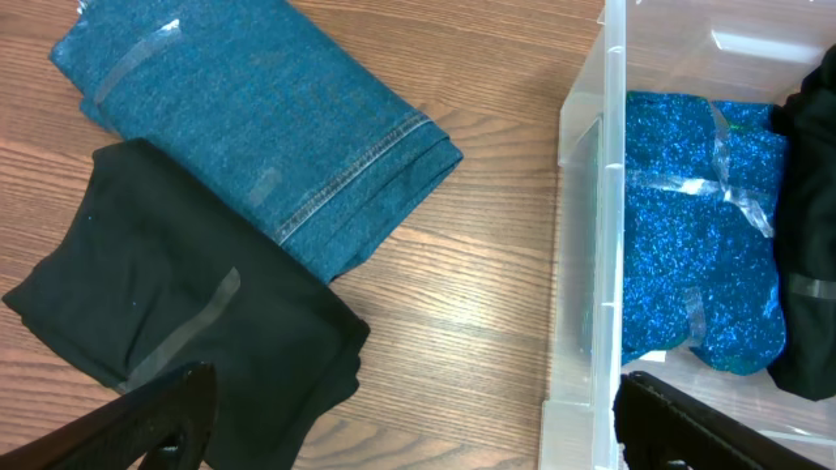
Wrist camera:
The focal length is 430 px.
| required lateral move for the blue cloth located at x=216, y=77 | left |
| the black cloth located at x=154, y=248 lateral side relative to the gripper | left |
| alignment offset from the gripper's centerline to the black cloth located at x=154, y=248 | left by 7 in; down by 3 in |
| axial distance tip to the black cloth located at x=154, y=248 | 8 in |
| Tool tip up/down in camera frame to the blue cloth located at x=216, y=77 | up |
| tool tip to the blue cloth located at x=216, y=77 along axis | 11 in |
